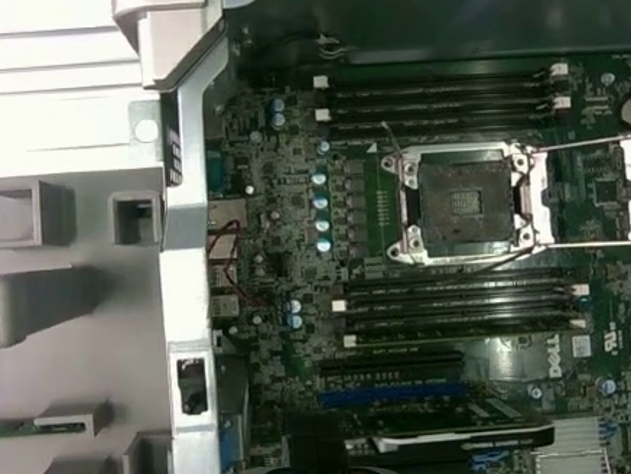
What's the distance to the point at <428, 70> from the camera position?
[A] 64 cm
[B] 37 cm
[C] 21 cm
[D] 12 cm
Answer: [B]
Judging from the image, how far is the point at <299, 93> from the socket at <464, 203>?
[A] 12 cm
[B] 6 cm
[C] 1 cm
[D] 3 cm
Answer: [A]
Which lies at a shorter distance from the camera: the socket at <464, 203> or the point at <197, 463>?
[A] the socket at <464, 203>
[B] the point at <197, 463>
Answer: [B]
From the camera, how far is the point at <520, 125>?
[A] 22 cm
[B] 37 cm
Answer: [B]
